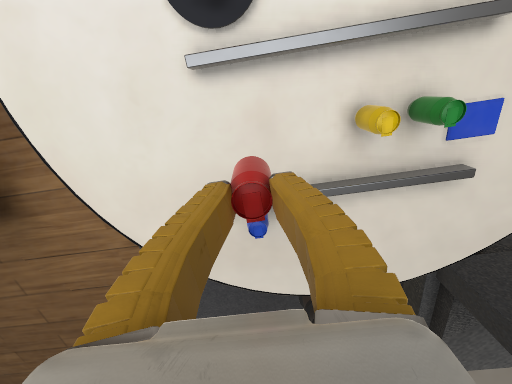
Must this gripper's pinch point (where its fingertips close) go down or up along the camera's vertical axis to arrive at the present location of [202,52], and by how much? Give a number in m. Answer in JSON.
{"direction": "up", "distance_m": 0.185}

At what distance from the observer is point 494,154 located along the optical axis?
374 mm

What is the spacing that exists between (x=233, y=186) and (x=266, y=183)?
0.96 inches

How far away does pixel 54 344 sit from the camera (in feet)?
5.642

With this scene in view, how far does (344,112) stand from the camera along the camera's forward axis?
1.140ft

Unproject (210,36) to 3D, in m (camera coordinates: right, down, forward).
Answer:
(-0.063, -0.214, 0.307)

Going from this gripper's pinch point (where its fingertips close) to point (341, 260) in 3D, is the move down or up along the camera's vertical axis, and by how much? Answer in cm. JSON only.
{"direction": "down", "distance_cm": 2.0}

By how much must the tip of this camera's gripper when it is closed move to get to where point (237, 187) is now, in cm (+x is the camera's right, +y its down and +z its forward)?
(-1.0, -0.6, -1.3)

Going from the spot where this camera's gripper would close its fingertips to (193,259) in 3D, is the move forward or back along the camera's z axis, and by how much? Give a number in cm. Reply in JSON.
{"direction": "back", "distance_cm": 6.9}

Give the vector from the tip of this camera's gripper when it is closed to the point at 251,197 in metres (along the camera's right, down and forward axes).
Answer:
(0.000, 0.001, -0.008)

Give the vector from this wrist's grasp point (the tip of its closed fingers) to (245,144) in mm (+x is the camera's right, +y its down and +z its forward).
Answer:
(-15, -81, 200)

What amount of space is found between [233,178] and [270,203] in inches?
1.36

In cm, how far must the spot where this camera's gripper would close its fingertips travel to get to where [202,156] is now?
23.4

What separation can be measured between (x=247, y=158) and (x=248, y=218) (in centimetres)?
6.1

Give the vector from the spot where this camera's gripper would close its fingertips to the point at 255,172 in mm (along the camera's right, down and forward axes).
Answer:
(2, -17, -3)

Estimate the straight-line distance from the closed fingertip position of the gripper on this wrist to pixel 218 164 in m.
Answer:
0.228

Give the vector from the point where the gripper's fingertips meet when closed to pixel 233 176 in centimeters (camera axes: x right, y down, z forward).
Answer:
(-1.5, -1.5, 0.9)

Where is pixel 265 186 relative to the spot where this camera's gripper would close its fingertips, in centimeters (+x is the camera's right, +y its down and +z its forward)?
(0.9, -0.7, -1.3)

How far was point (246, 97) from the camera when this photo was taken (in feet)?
1.112

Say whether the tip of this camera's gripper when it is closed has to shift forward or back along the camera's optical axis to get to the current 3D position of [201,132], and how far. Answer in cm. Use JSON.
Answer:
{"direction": "forward", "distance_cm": 19.2}
